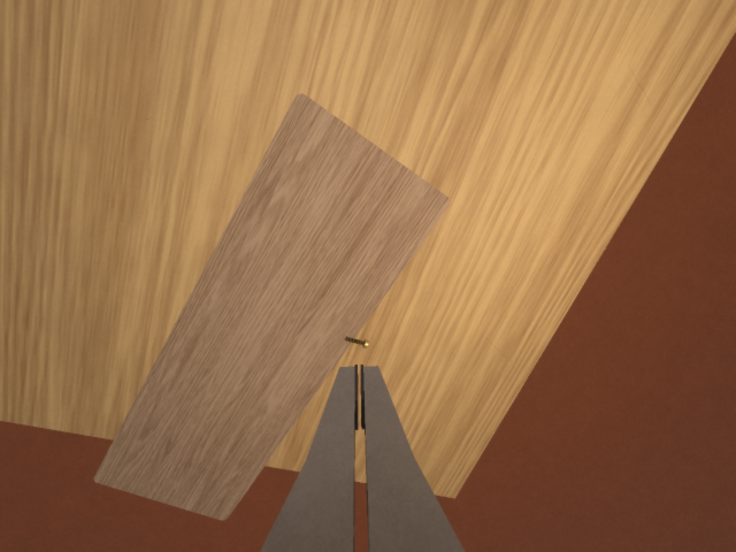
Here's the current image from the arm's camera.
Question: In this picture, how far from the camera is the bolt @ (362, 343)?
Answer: 43 cm

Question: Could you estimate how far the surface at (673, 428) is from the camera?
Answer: 158 cm

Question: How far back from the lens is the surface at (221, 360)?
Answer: 43 cm

